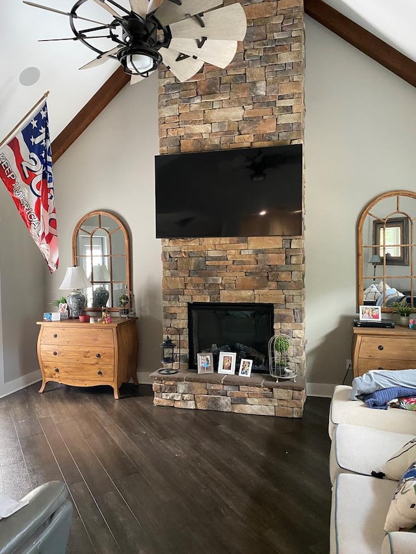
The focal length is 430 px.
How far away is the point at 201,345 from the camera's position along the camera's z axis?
446 cm

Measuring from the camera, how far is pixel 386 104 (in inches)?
167

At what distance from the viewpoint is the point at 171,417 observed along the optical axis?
3904mm

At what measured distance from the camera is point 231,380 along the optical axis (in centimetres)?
399

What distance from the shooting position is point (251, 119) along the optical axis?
4078mm

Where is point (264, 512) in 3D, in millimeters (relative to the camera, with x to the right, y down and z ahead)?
(322, 1337, 2438)

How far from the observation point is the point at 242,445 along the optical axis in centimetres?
331

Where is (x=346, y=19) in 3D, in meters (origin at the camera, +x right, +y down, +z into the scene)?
(1.31, -2.44, 4.07)

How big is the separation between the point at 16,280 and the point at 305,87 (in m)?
3.81

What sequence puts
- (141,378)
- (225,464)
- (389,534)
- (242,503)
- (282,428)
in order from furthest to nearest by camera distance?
(141,378)
(282,428)
(225,464)
(242,503)
(389,534)

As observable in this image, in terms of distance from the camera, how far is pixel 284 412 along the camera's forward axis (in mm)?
3891

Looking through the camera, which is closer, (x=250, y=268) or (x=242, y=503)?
(x=242, y=503)

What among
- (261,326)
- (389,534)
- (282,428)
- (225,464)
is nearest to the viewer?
(389,534)

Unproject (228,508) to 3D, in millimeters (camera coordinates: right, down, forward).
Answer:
(118, 1341, 2486)

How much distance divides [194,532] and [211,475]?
1.98 feet

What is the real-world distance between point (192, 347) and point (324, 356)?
139 centimetres

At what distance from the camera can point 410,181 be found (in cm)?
420

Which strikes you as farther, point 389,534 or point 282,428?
point 282,428

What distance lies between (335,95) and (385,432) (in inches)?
135

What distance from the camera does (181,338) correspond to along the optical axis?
14.5ft

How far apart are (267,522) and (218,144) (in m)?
3.22

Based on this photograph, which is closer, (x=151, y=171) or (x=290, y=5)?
(x=290, y=5)

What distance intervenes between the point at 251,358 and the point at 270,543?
2.19 metres
